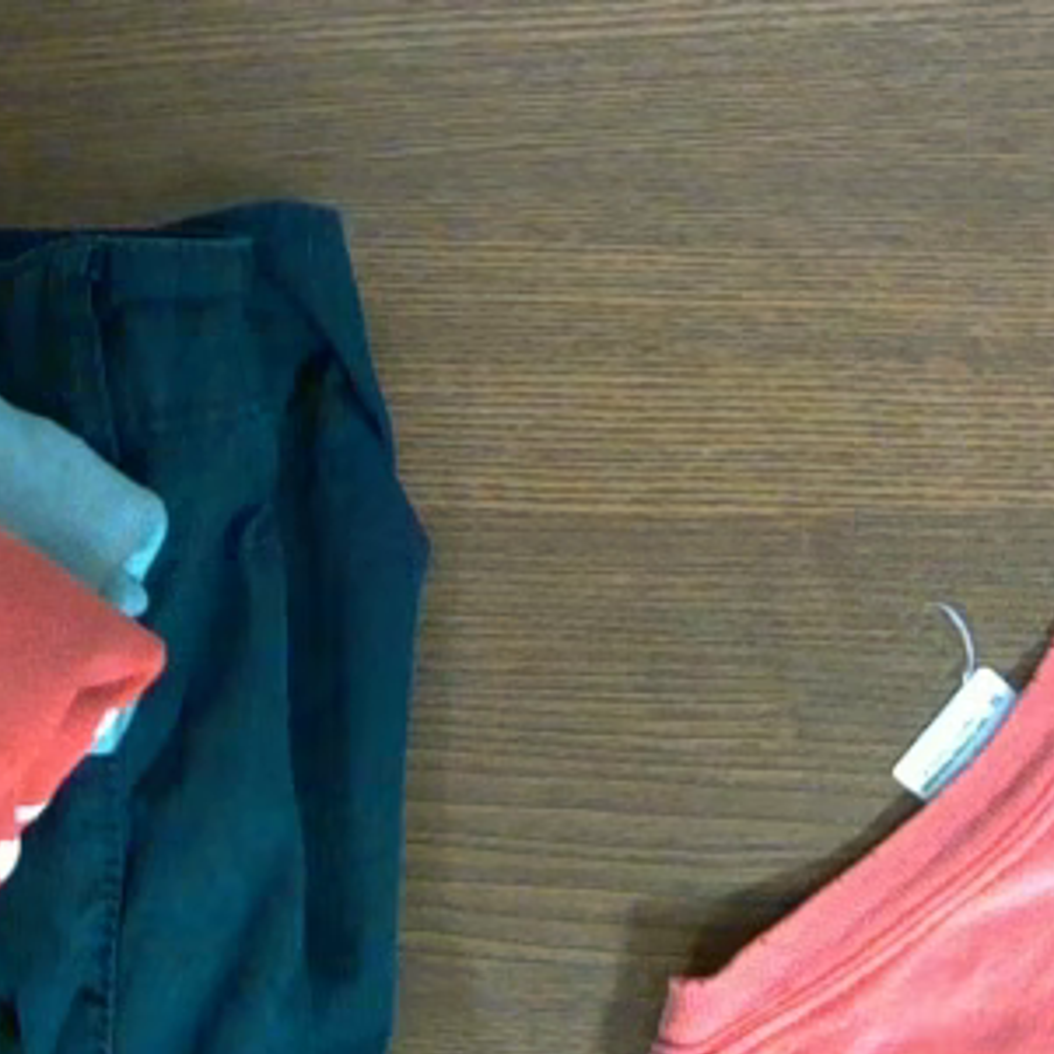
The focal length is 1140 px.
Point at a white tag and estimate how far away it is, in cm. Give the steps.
Position in the image: (964, 723)
Edges: (914, 789), (1000, 679)
Size in pixels = sqrt((1000 - 914)^2 + (789 - 679)^2) = 140 px
True size ≈ 3.1 cm
Depth = focal length * true size / size in pixels = 1140 * 3.1 / 140 = 25.2 cm
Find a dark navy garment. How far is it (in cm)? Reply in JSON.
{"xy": [187, 922], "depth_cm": 22.3}
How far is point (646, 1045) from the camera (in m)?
0.25
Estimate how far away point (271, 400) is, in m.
0.24
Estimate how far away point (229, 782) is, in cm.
23.0
